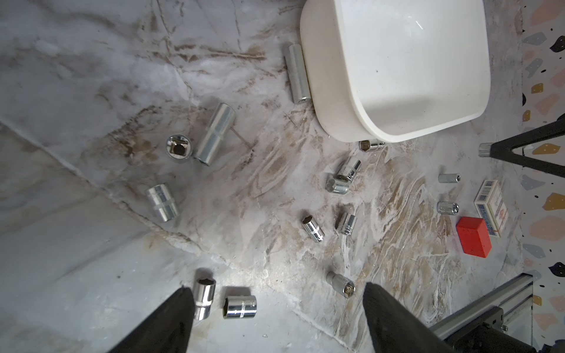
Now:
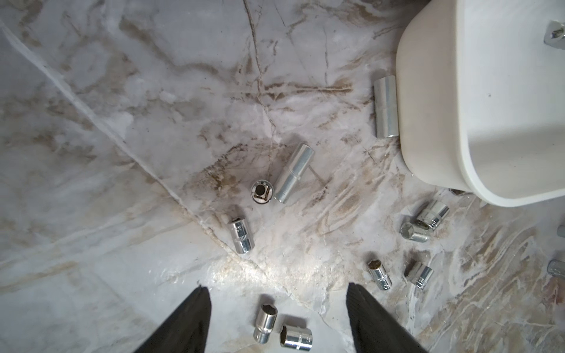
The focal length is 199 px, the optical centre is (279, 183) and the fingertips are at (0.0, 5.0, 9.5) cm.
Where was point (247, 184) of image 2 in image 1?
[165, 150]
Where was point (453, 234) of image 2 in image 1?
[368, 187]
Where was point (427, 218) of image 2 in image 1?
[345, 171]
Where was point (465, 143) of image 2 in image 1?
[355, 90]
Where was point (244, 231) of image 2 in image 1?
[163, 197]
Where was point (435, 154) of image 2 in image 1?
[337, 106]
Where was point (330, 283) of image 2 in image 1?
[269, 246]
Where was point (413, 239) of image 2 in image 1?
[336, 192]
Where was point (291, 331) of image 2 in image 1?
[233, 301]
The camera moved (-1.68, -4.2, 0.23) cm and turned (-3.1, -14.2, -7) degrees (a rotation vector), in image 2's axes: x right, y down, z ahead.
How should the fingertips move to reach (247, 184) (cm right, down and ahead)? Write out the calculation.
In image 1: (165, 150)
Lens distortion: small
With the camera's turn undone = (165, 150) rotated by (3.1, 14.2, 7) degrees = (227, 133)
Parallax in y = 133 - 184 = -51 px
Pixels from centre = 133 - 183 = -50 px
Depth = (focal length × move down - pixels from centre × move ahead) / parallax = (199 × (-4.2) - (-50) × 0.23) / (-51) = (-835.8 - (-11.5)) / (-51) = -824.3 / (-51) = 16.2 cm
Right of the camera = (x - centre x) × depth / focal length = (247 - 279) × 16.2 / 199 = -2.6 cm
Down from the camera = (y - centre y) × depth / focal length = (184 - 183) × 16.2 / 199 = 0.1 cm
Offset = (right, down, depth) - fingertips = (-2.6, 0.1, 16.2) - (0.0, 5.0, 9.5) = (-2.6, -4.9, 6.7) cm
Would closing now pinch that exact spot? no
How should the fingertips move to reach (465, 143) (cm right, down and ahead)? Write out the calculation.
In image 1: (355, 90)
Lens distortion: small, but non-square pixels can throw off triangulation
Estimated depth ≈ 12.3 cm
Right of the camera = (x - centre x) × depth / focal length = (465 - 279) × 12.3 / 199 = 11.5 cm
Down from the camera = (y - centre y) × depth / focal length = (143 - 183) × 12.3 / 199 = -2.5 cm
Offset = (right, down, depth) - fingertips = (11.5, -2.5, 12.3) - (0.0, 5.0, 9.5) = (11.5, -7.5, 2.8) cm
Would closing now pinch that exact spot? no
